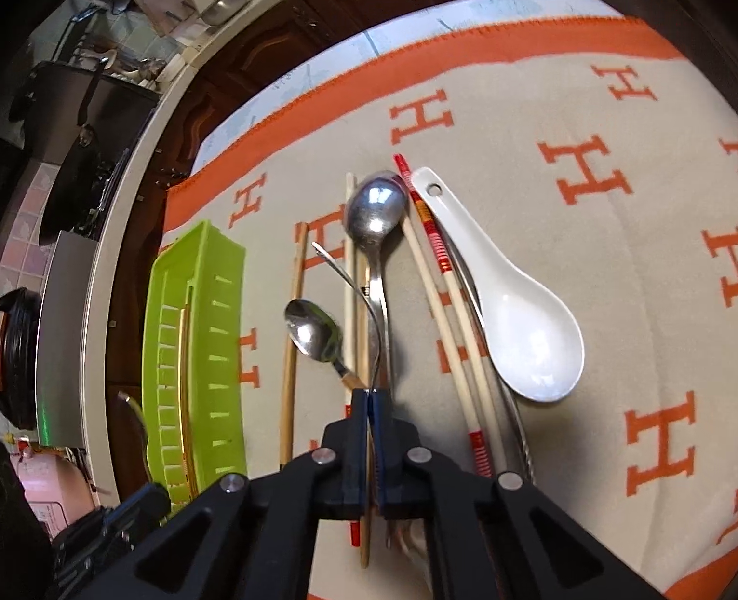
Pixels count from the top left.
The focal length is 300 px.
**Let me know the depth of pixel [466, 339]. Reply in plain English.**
The distance between the lens and pixel [466, 339] is 0.130 m.

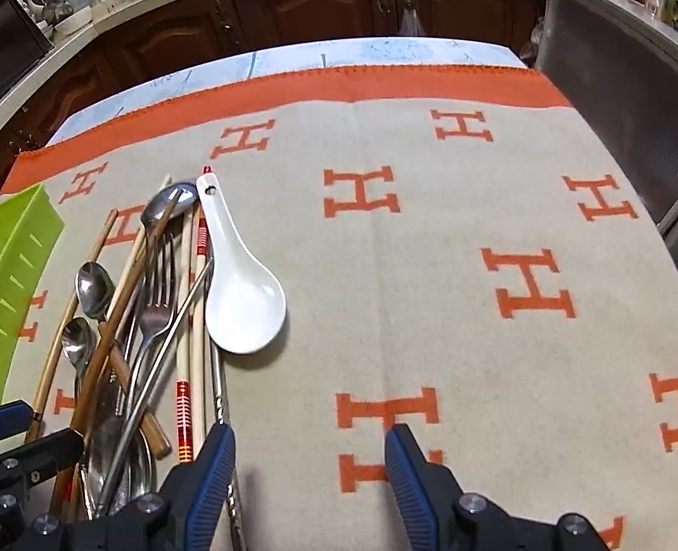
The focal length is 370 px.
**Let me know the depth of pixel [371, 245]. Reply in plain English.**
The distance between the lens and pixel [371, 245] is 0.203 m.

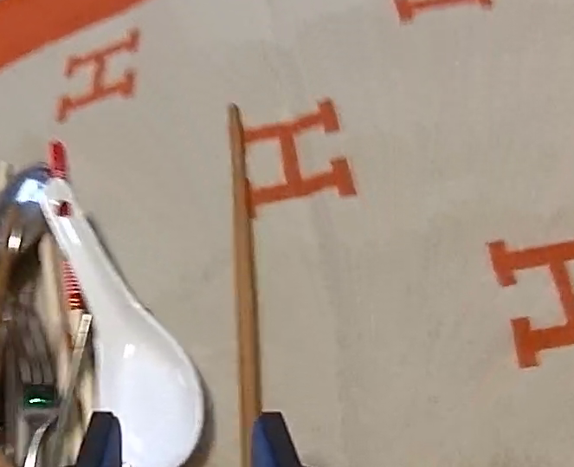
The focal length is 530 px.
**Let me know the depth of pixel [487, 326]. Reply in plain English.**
The distance between the lens and pixel [487, 326] is 0.168 m.

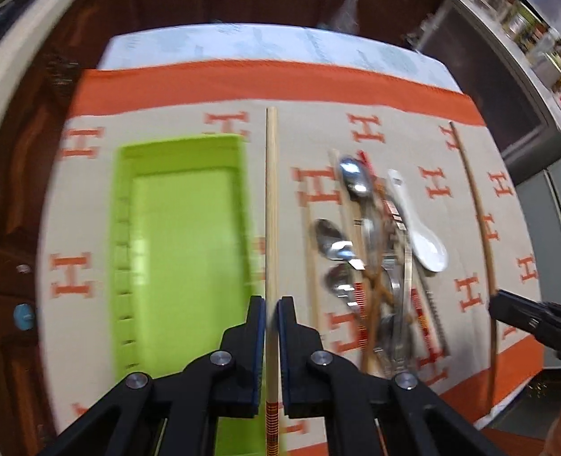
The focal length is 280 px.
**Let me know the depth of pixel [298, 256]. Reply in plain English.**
The distance between the lens and pixel [298, 256] is 0.260 m.

